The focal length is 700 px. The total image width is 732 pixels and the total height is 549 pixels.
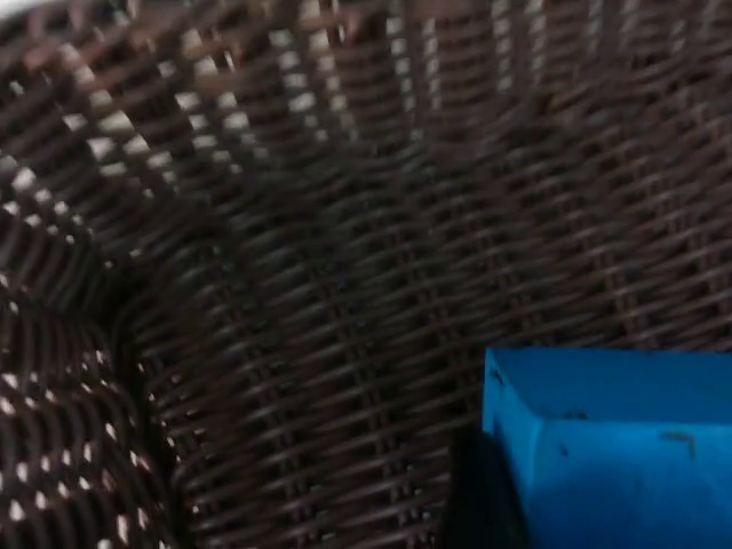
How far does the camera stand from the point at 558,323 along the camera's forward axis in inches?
6.80

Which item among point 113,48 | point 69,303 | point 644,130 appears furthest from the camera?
point 644,130

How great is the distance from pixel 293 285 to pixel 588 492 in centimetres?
10.1

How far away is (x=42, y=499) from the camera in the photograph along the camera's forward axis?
5.33 inches

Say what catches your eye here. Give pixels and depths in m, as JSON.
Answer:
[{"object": "blue cube", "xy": [612, 452], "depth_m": 0.089}, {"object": "wicker weave", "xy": [287, 297], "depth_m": 0.174}]

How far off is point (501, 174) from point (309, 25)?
0.216 feet

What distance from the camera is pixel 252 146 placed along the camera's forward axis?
163 mm

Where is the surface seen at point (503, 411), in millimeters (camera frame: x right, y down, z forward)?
(21, 19, 108)

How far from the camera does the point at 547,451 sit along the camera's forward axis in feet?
0.291

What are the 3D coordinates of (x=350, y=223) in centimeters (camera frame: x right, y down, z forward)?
(-0.5, -1.6, 17.8)

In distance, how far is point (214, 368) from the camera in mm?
170

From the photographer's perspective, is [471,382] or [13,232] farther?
[471,382]

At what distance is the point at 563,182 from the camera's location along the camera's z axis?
0.181 m

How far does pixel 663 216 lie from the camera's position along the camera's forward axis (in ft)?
0.586

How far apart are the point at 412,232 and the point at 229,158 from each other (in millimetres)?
48

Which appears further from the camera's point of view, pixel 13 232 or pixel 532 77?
pixel 532 77

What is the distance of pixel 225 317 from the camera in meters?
0.173
